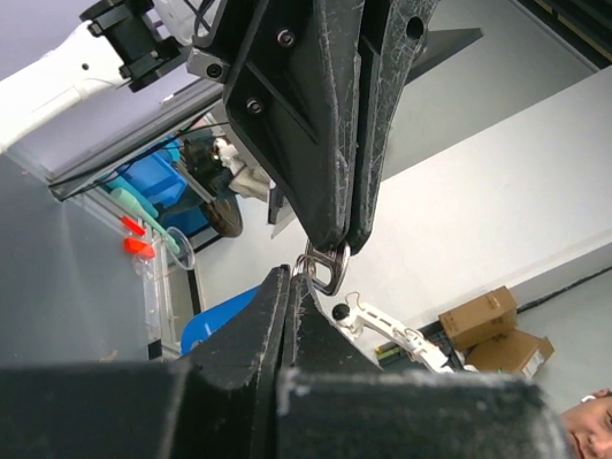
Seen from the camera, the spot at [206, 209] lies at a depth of 1.79 m.
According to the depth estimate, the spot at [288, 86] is 0.16 m from the camera.
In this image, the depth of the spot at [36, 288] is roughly 0.61 m.
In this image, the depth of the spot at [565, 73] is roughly 2.78 m.
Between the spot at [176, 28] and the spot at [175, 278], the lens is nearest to the spot at [176, 28].
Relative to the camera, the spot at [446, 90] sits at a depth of 3.01 m.
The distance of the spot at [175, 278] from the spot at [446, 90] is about 2.13 m.
